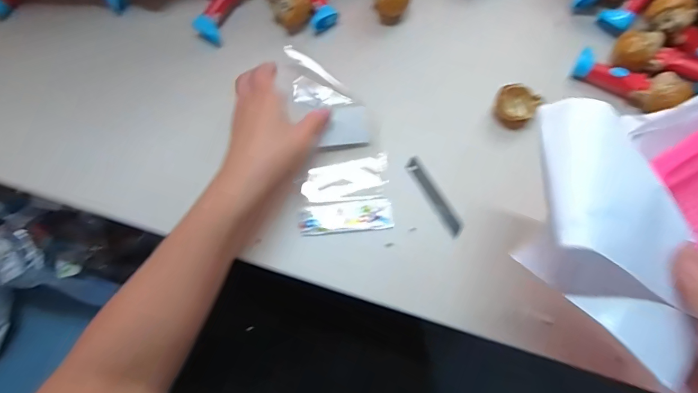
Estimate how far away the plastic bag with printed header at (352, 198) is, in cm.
44.8
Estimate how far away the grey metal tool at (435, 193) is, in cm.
45.3
